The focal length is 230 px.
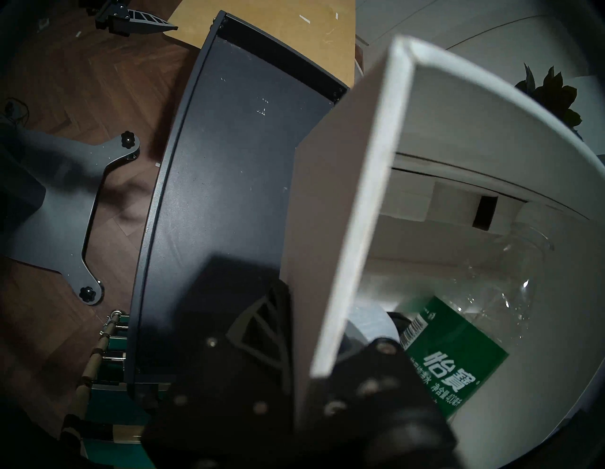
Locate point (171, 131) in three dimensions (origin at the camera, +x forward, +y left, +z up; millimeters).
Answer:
(314, 187, 150)

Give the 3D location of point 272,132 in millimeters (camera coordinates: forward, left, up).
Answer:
(482, 58, 216)

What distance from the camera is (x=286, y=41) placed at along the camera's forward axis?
627 mm

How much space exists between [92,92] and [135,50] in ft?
1.18

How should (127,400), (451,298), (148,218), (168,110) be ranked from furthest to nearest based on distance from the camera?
(168,110) > (127,400) > (148,218) > (451,298)

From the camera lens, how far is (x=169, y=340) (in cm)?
32.6

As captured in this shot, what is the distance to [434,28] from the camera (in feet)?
5.02

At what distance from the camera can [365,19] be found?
1.85m

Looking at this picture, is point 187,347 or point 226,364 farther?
point 187,347

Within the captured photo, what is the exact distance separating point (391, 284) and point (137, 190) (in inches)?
48.24

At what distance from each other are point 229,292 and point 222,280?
2.6 cm

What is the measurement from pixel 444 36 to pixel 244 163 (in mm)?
2264

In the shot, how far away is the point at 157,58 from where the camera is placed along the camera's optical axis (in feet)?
3.58

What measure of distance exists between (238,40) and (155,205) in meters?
0.41

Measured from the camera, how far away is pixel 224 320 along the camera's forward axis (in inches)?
15.19

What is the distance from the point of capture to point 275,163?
1.574ft

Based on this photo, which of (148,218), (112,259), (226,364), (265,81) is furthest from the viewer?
(112,259)

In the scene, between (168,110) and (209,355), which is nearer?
(209,355)

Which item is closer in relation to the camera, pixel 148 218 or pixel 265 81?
pixel 148 218

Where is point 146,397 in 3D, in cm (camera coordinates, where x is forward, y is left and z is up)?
(26.7, 21.0, -22.6)

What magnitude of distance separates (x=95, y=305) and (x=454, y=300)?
49.40 inches

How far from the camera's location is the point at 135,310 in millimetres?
273

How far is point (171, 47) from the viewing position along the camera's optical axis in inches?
44.81
